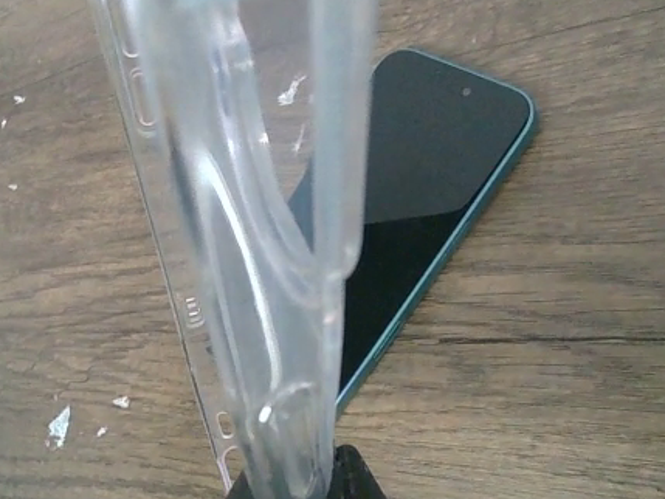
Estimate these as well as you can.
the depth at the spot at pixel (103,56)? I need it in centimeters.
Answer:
36.4 centimeters
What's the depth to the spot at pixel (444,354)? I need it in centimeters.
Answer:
20.6 centimeters
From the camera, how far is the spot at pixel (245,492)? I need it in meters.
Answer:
0.075 meters
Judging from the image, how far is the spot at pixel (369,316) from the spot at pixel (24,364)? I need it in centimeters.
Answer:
20.7 centimeters
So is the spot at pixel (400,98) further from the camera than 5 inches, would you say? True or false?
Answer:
true
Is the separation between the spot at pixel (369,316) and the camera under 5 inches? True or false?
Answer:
false
